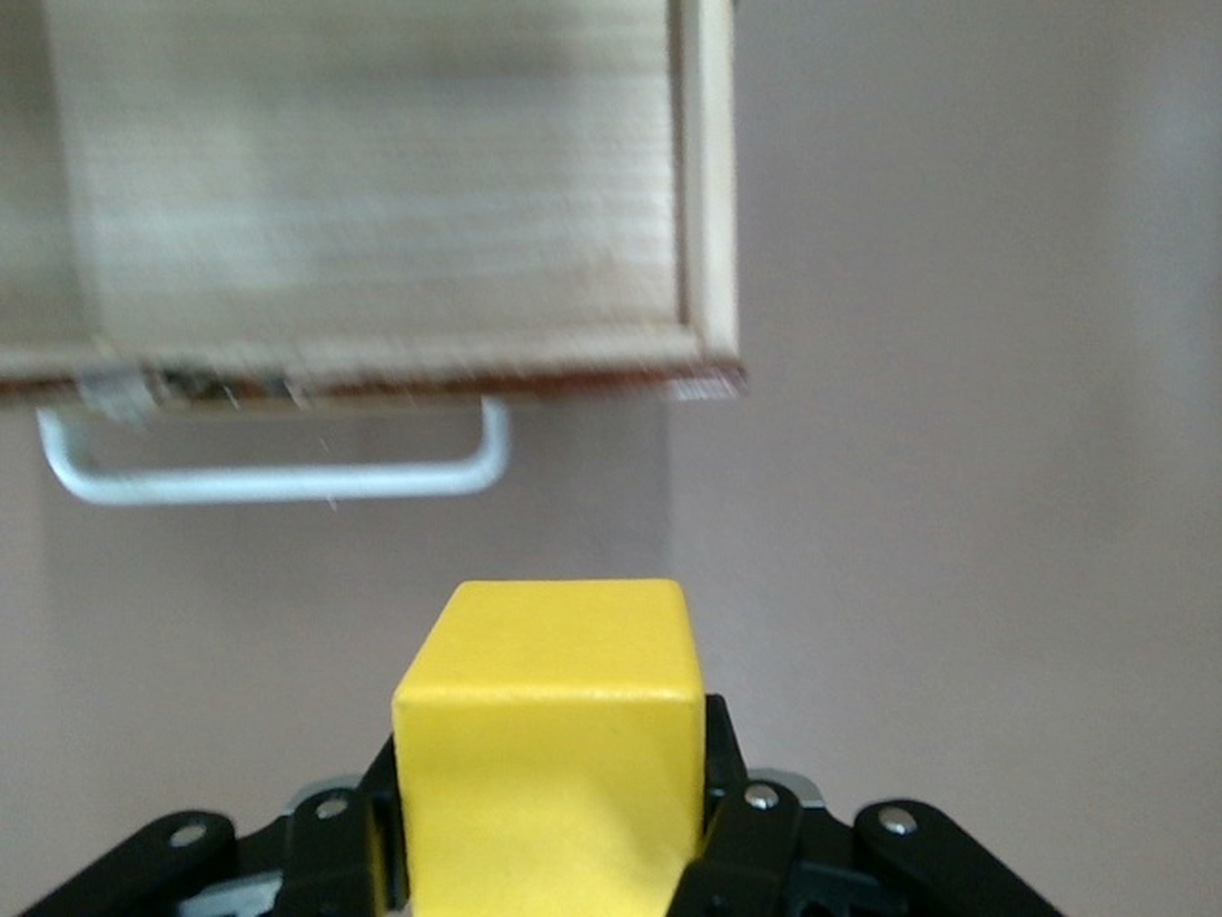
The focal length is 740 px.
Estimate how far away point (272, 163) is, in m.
0.280
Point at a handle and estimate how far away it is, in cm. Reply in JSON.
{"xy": [100, 486], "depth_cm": 26.1}
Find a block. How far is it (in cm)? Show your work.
Position in the image: (548, 702)
Edges: (398, 748), (703, 748)
Span in the image = 703 - 398 = 305 px
Physical span ~ 4.9 cm
Distance = focal length * physical span / span in the image = 740 * 4.9 / 305 = 11.9 cm
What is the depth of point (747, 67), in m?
0.390
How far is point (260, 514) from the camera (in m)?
0.401
